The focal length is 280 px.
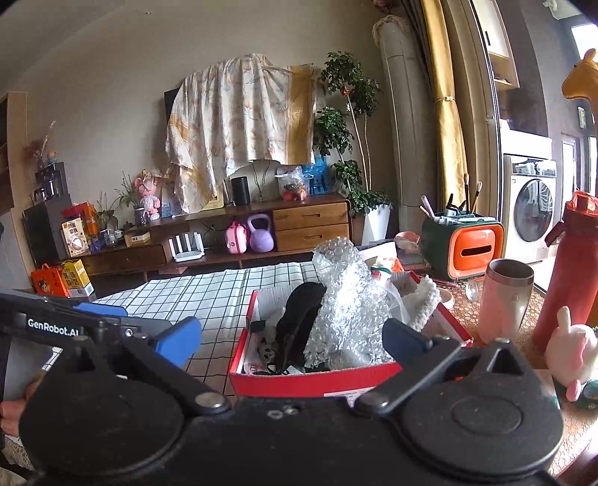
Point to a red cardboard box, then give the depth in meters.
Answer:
(310,379), 0.264 meters

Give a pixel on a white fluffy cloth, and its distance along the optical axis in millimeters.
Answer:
(424,299), 318 millimeters

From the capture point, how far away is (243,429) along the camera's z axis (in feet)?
0.16

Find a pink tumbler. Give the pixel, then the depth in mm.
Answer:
[504,299], 323 mm

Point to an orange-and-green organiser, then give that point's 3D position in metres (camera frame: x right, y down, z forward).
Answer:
[464, 246], at (0.392, -0.019, 0.558)

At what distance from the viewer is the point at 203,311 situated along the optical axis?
630mm

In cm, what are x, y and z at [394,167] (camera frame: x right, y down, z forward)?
(75.4, -65.9, 193.0)

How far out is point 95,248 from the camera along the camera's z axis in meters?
2.00

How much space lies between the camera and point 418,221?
182.0 centimetres

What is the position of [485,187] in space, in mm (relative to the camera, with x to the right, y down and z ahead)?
(1238, -438, 1453)

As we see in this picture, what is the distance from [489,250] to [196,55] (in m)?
2.36

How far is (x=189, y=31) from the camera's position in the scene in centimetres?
164.8

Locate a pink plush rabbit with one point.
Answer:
[572, 351]

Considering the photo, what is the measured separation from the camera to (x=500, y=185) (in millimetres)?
1377

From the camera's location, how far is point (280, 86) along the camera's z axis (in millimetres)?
1810

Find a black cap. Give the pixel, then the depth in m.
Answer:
[299,314], 0.338 m

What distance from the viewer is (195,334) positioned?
0.12 m

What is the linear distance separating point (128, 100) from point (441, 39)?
2.47m

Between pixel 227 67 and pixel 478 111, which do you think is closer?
pixel 478 111

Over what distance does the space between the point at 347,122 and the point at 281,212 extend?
81.7cm

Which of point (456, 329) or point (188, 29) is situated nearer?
point (456, 329)

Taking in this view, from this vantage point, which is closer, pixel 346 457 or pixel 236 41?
pixel 346 457

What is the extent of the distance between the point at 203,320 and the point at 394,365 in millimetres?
456
